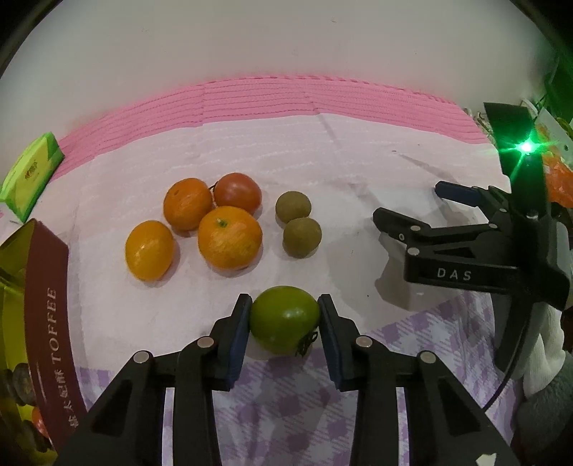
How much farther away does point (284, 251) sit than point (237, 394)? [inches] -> 2.0 inches
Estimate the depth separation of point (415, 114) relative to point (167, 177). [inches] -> 5.8 inches
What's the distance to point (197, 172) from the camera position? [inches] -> 7.7 inches
